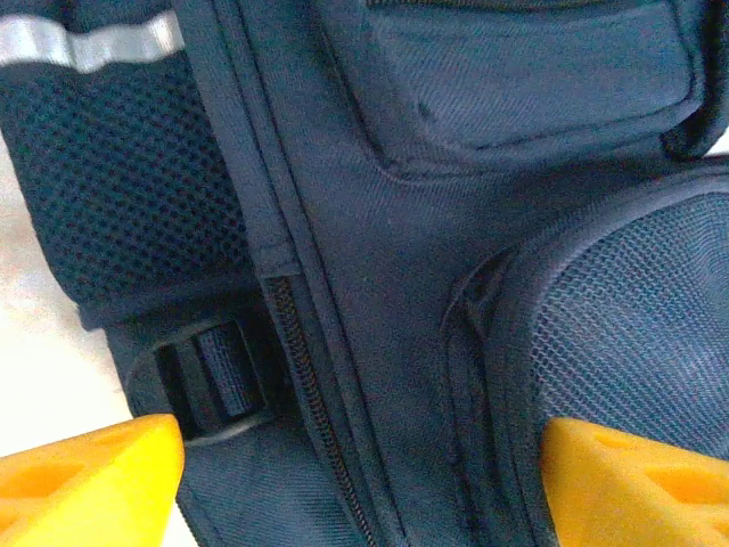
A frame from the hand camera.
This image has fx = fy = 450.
Before grasping the zipper seen at x=279, y=287, what lateral and vertical alignment move is needed, in mm? No need to be exact. Reply in plain English.
Answer:
To center the zipper seen at x=279, y=287 on the tool axis, the gripper moves 21 mm left and 20 mm up.
How far is the zipper seen at x=279, y=287 beyond where the jaws currently end, along the gripper axis, in mm? No need to be exact. Reply in plain English.
Answer:
Along the tool axis, the zipper seen at x=279, y=287 sits beyond the tool tip by 31 mm.
Would the tool's pointing direction hit within 40 mm of the bag seen at x=383, y=278? (yes/no)
Answer:
Yes.
